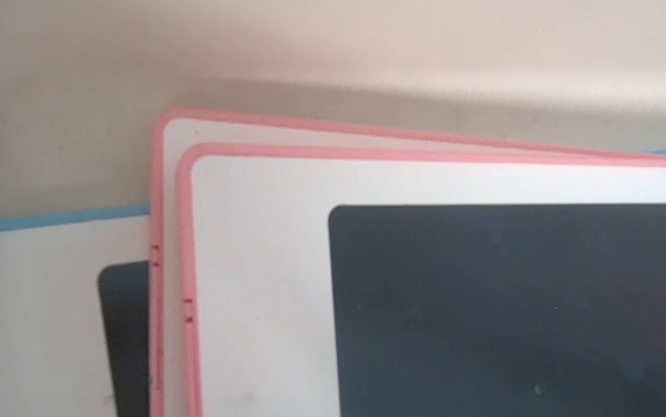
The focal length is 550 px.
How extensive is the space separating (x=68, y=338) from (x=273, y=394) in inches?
1.76

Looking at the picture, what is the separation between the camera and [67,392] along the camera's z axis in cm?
10.7

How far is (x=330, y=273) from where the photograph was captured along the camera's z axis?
10.8 cm

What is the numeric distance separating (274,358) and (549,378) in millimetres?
65

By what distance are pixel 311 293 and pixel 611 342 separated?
7.7 centimetres

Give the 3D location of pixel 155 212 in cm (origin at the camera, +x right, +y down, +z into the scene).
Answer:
(-3.5, 0.1, 10.8)

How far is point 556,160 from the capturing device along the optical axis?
13.2cm

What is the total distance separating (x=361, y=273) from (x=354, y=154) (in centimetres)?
2.3

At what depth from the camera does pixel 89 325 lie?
11.1cm

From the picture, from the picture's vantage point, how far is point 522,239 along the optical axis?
0.125 metres

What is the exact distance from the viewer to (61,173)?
0.394 ft

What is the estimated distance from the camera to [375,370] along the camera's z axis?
0.353 feet

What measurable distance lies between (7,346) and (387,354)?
0.249ft

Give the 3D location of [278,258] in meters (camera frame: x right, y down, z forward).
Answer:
(-0.010, 0.009, 0.105)

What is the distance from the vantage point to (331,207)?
0.110 m

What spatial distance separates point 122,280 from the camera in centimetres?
11.5

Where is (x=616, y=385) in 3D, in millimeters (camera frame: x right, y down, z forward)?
(68, 40, 129)
